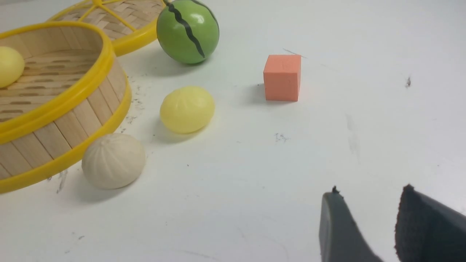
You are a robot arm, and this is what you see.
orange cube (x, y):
[283, 76]
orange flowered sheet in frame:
no
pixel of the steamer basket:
[54, 135]
